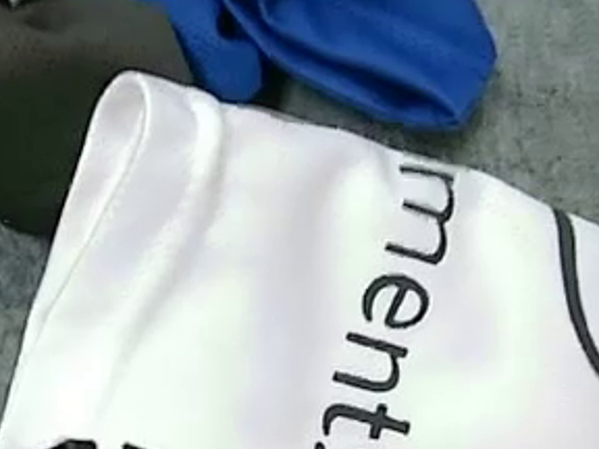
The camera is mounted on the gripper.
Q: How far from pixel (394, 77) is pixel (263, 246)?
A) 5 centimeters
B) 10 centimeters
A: A
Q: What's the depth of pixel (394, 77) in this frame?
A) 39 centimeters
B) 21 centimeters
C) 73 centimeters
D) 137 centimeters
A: B
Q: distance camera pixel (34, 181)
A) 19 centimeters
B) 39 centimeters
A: A
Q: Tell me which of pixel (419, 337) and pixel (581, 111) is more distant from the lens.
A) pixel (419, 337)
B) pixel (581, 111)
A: B
